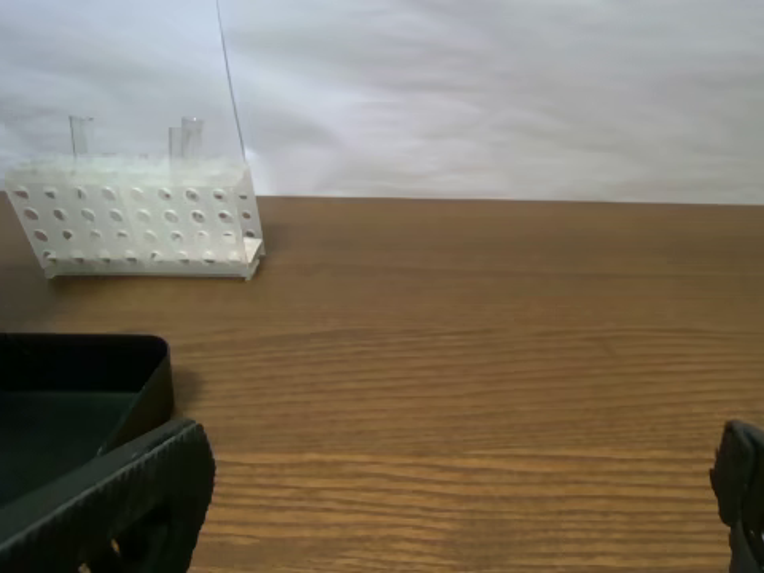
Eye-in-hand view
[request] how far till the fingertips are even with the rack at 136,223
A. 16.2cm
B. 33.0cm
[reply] B
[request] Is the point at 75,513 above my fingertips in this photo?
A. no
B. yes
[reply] A
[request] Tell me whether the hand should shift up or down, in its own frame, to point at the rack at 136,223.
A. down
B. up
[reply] A
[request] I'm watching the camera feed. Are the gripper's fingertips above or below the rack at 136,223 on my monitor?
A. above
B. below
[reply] B
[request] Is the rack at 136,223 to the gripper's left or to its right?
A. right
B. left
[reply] B
